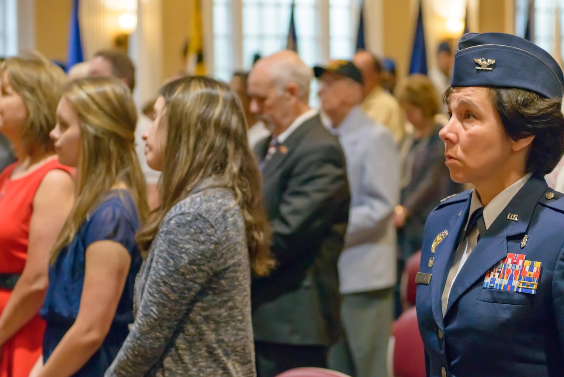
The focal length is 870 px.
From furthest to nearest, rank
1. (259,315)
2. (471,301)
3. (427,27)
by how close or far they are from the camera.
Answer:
(427,27)
(259,315)
(471,301)

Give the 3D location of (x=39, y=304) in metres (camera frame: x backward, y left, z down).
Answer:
(-2.47, 0.69, 0.33)

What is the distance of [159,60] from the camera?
31.1 ft

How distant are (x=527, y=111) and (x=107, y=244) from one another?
3.84 ft

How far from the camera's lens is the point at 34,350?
2.52 meters

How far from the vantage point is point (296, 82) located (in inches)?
125

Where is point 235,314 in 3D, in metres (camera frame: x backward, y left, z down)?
(-1.90, 0.10, 0.28)

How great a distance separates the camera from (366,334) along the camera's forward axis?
404 centimetres

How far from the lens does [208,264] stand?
6.01ft

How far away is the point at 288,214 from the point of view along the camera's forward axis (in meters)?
2.98

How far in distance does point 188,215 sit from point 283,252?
1.14 metres

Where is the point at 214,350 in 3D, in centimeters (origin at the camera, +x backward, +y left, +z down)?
(-187, 15, 35)

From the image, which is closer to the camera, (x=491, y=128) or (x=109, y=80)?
(x=491, y=128)

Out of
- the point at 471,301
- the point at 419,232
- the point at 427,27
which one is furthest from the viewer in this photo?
the point at 427,27

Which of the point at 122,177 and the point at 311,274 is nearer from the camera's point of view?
the point at 122,177

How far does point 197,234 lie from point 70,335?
1.86ft

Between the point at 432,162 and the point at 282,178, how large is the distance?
95.9 inches

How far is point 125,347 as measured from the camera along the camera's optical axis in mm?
1855

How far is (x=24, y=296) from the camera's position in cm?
243

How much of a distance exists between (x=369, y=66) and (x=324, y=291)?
2.81m

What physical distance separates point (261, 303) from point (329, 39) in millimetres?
8005

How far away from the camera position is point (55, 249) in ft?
7.49

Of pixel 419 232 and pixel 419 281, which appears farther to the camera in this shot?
pixel 419 232
